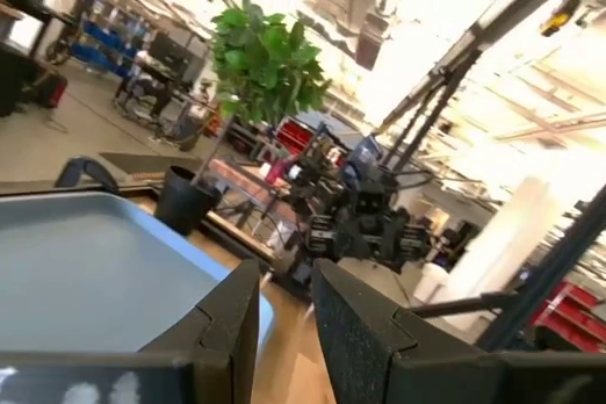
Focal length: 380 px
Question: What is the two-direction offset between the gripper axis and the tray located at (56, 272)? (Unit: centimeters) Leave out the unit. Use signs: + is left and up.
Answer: [23.1, -14.8]

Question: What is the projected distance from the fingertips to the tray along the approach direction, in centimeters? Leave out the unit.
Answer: 26.8

